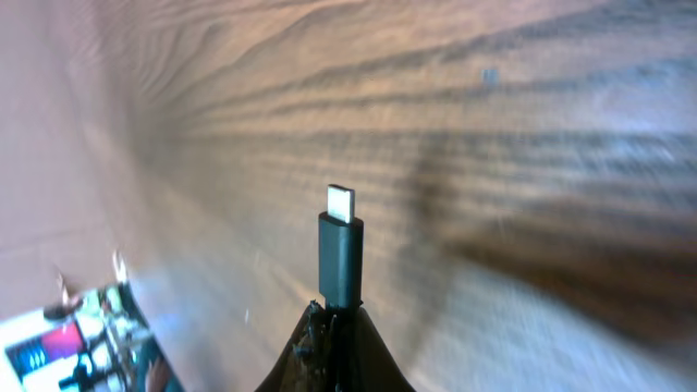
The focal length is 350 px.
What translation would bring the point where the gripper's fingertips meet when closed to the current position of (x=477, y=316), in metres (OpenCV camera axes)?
(0.039, 0.001, 0.008)

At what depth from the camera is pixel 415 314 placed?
0.121 meters

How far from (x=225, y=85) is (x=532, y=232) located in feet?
0.510

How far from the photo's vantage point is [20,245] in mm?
665

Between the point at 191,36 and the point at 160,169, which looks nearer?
the point at 191,36

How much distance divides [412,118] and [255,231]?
0.129m

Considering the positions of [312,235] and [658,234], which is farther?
[312,235]

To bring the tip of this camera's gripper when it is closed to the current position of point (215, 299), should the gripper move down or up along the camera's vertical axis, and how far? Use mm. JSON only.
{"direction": "down", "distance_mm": 54}

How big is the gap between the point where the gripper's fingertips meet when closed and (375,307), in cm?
4.5

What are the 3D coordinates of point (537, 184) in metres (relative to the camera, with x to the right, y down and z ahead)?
(0.044, -0.002, 0.080)

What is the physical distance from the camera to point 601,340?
0.259ft

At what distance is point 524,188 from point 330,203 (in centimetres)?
4.6

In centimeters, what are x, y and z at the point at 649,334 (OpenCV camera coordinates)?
(6.2, 2.9, 7.2)

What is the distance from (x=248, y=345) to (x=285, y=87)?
0.204 m

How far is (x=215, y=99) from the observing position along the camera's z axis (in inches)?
7.60

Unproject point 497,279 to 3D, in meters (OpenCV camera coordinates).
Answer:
(0.041, 0.023, 0.094)

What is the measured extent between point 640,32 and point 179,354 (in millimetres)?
607

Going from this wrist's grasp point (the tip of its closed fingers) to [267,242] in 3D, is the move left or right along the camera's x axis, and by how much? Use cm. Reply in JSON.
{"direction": "left", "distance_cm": 4.2}

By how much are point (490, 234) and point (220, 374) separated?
1.171 ft

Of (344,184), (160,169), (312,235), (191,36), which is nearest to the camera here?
(344,184)

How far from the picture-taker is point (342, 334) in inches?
3.02

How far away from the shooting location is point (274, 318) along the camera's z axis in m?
0.212

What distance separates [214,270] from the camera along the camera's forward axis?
0.911ft

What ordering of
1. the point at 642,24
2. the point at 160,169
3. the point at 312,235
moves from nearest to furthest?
the point at 642,24
the point at 312,235
the point at 160,169

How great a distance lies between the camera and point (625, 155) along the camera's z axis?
67mm

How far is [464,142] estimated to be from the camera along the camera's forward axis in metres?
0.091

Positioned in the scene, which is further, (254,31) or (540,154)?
(254,31)
